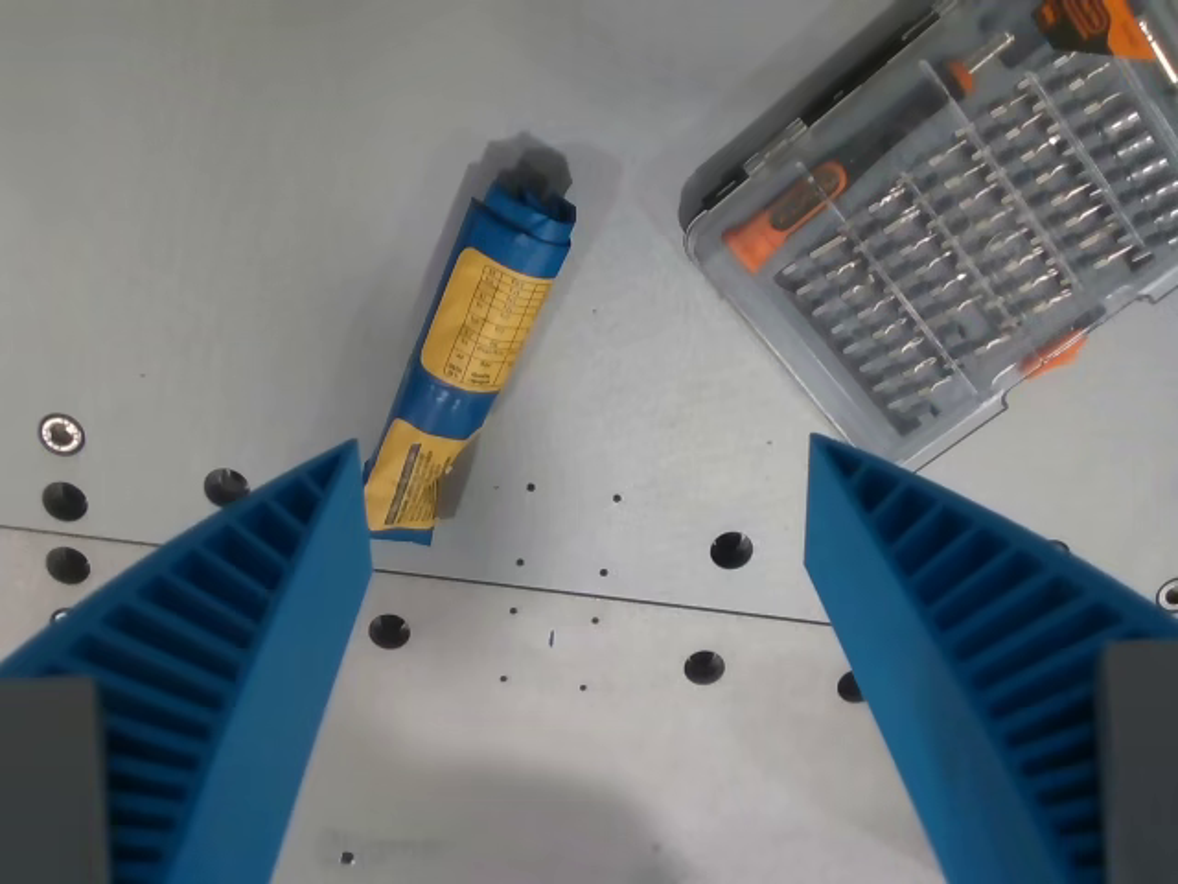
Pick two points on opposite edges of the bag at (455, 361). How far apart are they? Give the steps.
Real size: about 3.5 cm
Edge pixels: (416, 344), (505, 383)
Apparent size = sqrt((505 - 416)^2 + (383 - 344)^2) = 97 px
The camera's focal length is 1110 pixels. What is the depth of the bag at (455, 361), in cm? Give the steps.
Depth = focal length * real size / apparent size = 1110 * 3.5 / 97 = 40.1 cm
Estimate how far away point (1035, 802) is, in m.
0.095
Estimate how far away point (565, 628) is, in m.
0.495
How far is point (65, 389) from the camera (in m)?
0.440
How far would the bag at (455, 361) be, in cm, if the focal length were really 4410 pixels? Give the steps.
Depth = focal length * real size / apparent size = 4410 * 3.5 / 97 = 159.1 cm
